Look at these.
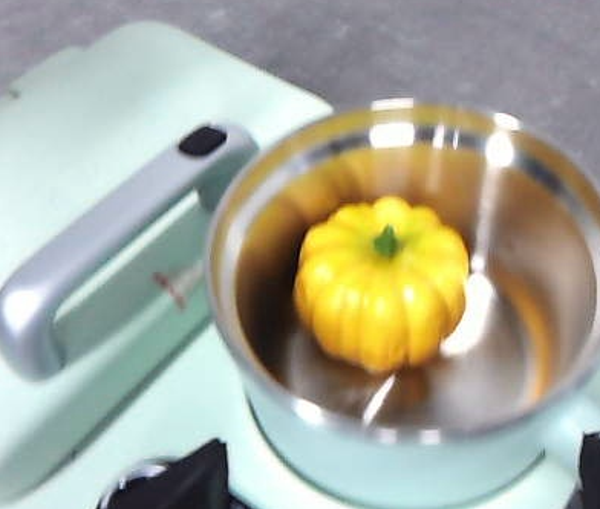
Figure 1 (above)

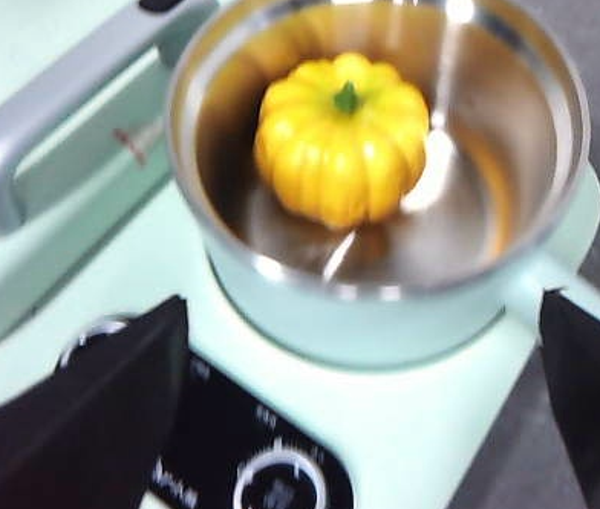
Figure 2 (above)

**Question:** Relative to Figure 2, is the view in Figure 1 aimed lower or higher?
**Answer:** Higher.

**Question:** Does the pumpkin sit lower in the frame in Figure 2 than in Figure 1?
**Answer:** No.

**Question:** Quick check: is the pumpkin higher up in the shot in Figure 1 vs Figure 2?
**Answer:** No.

